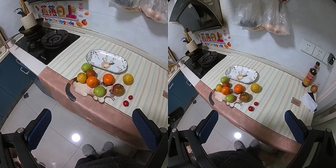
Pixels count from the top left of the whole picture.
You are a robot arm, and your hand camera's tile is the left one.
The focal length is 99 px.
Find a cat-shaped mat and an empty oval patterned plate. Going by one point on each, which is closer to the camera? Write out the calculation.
Cat-shaped mat: at (81, 89), depth ≈ 54.1 cm
Empty oval patterned plate: at (120, 66), depth ≈ 61.5 cm
Depths: 54.1 < 61.5
Closer to the camera: cat-shaped mat
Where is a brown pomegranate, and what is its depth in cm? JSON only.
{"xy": [118, 89], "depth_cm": 48.3}
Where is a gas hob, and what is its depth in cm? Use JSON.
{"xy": [52, 42], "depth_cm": 74.9}
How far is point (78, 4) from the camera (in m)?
0.627
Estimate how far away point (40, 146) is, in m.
0.943
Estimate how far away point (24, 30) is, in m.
0.718
